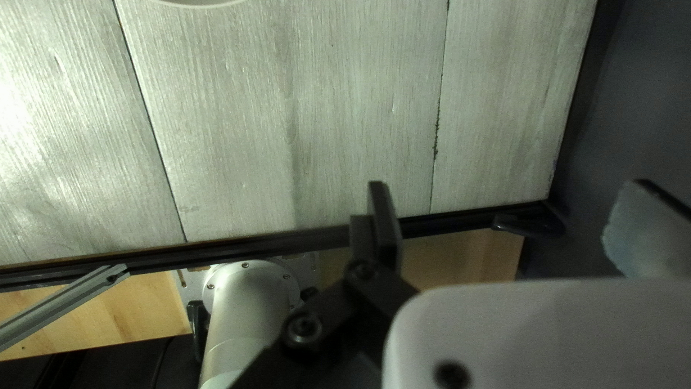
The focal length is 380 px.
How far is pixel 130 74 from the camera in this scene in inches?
14.45

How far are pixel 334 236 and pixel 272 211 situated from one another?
0.082 metres

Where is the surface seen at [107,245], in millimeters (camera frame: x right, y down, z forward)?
(-276, 62, 459)

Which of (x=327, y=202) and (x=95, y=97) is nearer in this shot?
(x=95, y=97)

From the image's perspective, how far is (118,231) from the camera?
45.2 cm

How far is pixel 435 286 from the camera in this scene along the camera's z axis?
1.899 feet

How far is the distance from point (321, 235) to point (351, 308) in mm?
382

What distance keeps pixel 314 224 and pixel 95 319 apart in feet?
1.082

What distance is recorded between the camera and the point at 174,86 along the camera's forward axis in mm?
379

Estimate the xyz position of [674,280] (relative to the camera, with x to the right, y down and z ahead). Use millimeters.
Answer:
(72, 19, 84)

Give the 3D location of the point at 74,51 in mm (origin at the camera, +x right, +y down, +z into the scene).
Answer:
(-241, -128, 351)

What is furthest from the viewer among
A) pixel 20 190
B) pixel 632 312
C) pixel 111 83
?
pixel 20 190

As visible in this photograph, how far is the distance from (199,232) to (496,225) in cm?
36.9

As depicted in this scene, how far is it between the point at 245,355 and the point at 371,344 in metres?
0.311

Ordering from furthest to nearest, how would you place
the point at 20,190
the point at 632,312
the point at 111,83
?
the point at 20,190 → the point at 111,83 → the point at 632,312

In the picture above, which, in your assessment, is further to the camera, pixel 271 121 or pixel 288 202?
pixel 288 202

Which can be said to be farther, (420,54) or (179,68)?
(420,54)

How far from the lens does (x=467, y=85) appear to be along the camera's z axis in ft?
1.381

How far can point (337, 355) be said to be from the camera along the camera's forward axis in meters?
0.105

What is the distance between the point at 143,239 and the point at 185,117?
6.55 inches

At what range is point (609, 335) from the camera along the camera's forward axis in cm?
7.1

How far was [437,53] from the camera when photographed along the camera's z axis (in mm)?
398

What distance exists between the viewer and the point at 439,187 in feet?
1.589
